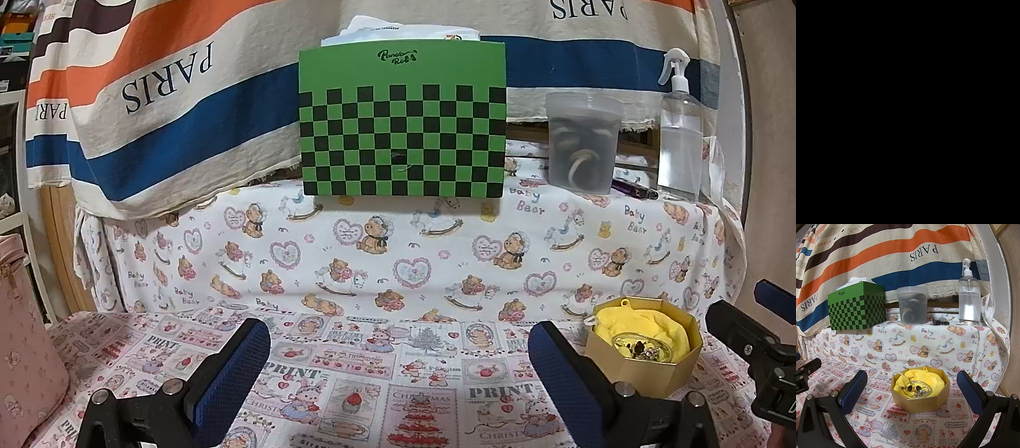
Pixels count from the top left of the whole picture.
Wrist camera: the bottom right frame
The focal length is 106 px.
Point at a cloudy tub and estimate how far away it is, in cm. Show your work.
Position in the image: (913, 306)
Edge pixels: (899, 306), (927, 304)
Size in pixels = √((927 − 899)² + (306 − 304)²) = 28 px
True size ≈ 7.8 cm
Depth = focal length × true size ÷ size in pixels = 106 × 7.8 ÷ 28 = 29.5 cm
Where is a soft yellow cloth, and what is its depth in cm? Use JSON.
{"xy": [930, 379], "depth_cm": 23.8}
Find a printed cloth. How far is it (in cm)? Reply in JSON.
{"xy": [882, 419], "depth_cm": 15.0}
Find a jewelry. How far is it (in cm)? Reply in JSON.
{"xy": [918, 390], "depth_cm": 21.3}
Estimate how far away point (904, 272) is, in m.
0.314
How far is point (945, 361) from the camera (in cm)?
27.4
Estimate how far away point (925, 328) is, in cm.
26.3
